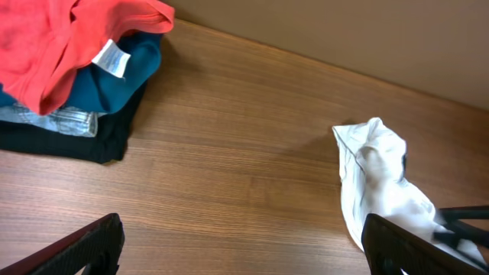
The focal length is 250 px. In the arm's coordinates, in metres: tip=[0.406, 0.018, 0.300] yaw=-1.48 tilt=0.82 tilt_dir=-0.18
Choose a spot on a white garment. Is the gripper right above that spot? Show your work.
White garment: at (379, 150)
Where the gripper would land: (188, 221)
Gap right in the picture ≈ 0.299 m
Gap up in the picture ≈ 0.116 m
Picture right, in the arm's axes = (cos(yaw), sin(yaw)) = (cos(-1.48), sin(-1.48)) = (0.091, -0.996)
Picture up, in the arm's axes = (-sin(yaw), cos(yaw)) = (0.996, 0.091)
Move = gap right · picture right + gap up · picture up = 0.299 · (0.091, -0.996) + 0.116 · (0.996, 0.091) = (0.143, -0.287) m
Target = tip + move = (0.406, 0.018) + (0.143, -0.287) = (0.549, -0.269) m
Distance to move = √(0.143² + (-0.287)²) = 0.321 m
Lined up (within 0.02 m)? 0.321 ≥ 0.02, so no
